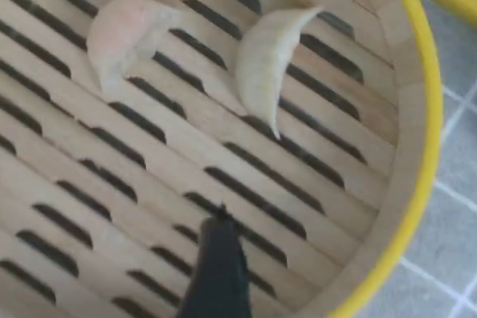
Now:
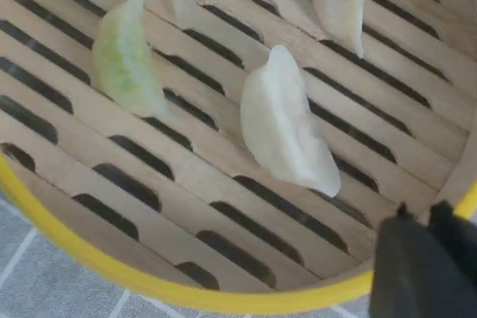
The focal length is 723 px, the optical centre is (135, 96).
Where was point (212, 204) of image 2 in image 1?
[127, 272]
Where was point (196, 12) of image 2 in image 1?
[121, 86]
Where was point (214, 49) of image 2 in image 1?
[139, 121]
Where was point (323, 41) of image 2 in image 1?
[245, 118]
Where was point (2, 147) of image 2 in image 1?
out of view
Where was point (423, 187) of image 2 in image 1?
[328, 263]
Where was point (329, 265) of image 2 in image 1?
out of view
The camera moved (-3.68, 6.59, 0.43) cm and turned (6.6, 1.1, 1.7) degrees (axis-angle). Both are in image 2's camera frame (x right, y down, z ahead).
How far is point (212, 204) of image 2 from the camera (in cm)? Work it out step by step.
Match in image 1: (127, 272)
Lens distortion: small
With the camera's turn undone = (127, 272) rotated by (-6.6, -1.1, -1.7) degrees = (119, 364)
Parallax in y = 364 - 204 = 160 px
Pixels from centre = 364 - 96 = 268 px
Depth = (focal length * move down - pixels from centre * move ahead) / parallax = (723 * 6.59 - 268 * 0.43) / 160 = (4764.57 - 115.24) / 160 = 4649.33 / 160 = 29.1 cm
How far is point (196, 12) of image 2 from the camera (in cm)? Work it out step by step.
Match in image 1: (121, 86)
Lens distortion: small
With the camera's turn undone = (121, 86) rotated by (-6.6, -1.1, -1.7) degrees = (108, 170)
Parallax in y = 170 - 12 = 158 px
Pixels from centre = 170 - 96 = 74 px
Depth = (focal length * move down - pixels from centre * move ahead) / parallax = (723 * 6.59 - 74 * 0.43) / 158 = (4764.57 - 31.82) / 158 = 4732.75 / 158 = 30.0 cm
